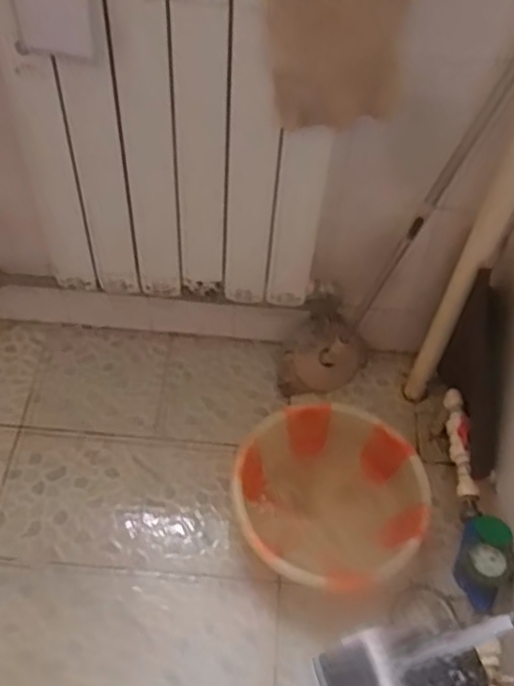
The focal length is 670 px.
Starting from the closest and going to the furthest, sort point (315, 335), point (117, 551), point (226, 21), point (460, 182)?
point (226, 21), point (460, 182), point (117, 551), point (315, 335)

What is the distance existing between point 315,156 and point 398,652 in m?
0.77

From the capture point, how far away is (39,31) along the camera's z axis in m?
0.99

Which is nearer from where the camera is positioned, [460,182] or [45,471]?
[460,182]

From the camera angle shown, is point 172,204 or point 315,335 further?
point 315,335

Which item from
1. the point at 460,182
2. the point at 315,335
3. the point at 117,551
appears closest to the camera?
the point at 460,182

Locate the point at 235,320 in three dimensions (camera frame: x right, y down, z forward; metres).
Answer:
(-0.051, -0.054, 1.648)

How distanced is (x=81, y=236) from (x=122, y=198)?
170 mm

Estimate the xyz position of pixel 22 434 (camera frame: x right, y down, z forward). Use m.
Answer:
(-0.525, 0.206, 1.491)

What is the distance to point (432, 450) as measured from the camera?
1.51m

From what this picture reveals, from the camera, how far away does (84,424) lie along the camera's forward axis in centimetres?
151.6

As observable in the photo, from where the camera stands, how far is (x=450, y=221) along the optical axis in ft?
4.20

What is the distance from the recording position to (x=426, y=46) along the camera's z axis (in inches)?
41.62

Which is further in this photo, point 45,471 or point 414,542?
point 45,471

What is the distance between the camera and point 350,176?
3.944ft

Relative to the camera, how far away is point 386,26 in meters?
0.95

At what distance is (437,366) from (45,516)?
91.3 cm

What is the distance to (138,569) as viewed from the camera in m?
1.36

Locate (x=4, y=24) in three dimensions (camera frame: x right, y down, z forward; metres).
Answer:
(-0.368, -0.462, 1.012)

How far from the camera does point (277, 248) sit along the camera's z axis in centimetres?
129.1

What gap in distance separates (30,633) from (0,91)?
3.234ft

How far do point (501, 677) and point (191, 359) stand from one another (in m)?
0.94

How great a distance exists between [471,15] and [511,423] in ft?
2.25
